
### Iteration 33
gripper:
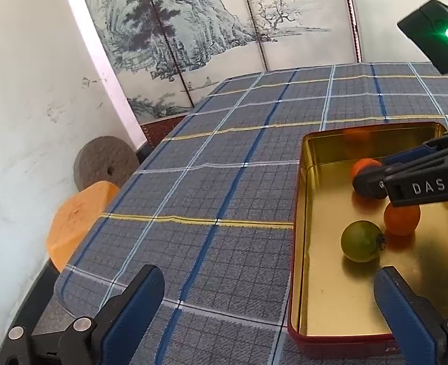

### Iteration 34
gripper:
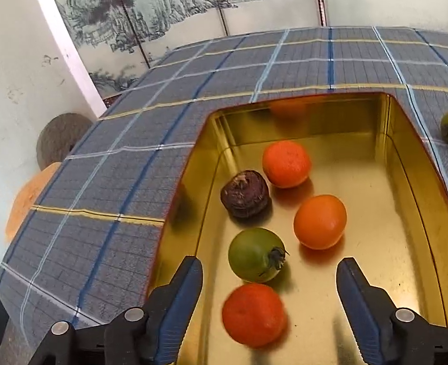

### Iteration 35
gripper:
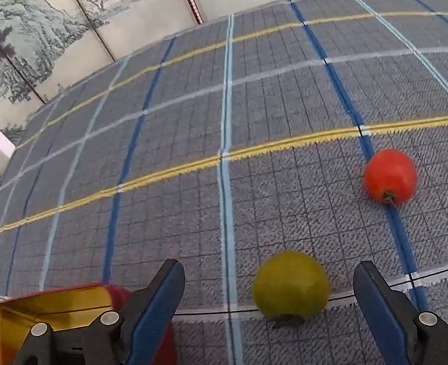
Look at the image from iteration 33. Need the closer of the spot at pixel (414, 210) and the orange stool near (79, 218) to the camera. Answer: the spot at pixel (414, 210)
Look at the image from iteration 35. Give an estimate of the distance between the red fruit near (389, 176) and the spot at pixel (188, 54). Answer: 321mm
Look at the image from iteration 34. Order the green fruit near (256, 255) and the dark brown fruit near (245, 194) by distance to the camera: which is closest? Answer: the green fruit
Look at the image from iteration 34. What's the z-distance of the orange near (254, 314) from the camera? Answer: 132mm
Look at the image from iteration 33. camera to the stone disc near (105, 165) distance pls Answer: 1556mm
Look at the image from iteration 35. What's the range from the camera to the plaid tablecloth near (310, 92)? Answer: 218mm
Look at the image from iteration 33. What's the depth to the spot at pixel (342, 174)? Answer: 298mm
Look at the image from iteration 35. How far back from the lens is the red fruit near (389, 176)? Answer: 125mm
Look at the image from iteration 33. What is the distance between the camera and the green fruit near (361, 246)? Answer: 188mm
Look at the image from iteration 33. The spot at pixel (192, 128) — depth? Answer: 569mm
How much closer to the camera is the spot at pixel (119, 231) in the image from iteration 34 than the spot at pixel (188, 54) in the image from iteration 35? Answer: 95mm
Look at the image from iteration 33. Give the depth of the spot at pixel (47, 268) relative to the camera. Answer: 1267mm
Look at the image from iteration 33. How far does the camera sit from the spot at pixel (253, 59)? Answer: 1223mm
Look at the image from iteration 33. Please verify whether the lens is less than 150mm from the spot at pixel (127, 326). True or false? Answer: true
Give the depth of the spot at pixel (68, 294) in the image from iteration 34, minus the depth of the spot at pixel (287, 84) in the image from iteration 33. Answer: -385mm
